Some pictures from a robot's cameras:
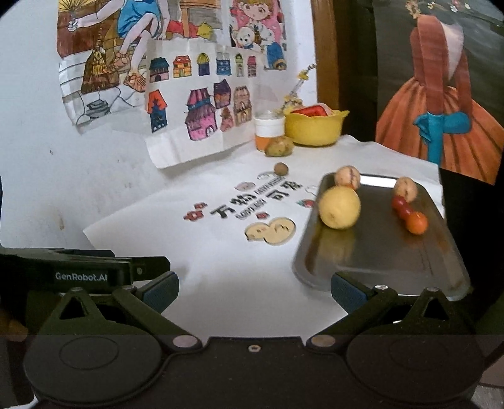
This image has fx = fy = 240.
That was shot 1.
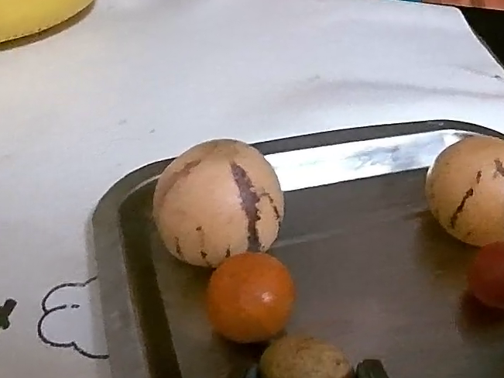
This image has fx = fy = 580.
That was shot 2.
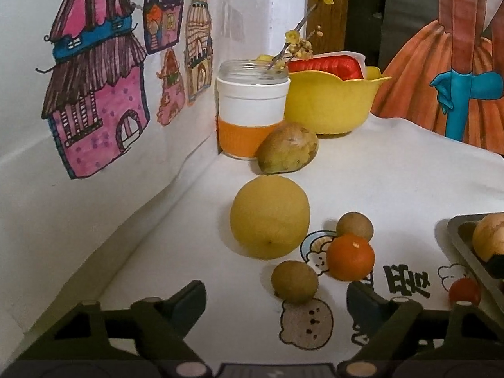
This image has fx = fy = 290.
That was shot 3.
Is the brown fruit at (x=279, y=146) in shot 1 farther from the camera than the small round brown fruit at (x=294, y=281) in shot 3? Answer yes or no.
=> Yes
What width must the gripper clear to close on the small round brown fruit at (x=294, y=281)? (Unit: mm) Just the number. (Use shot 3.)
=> 29
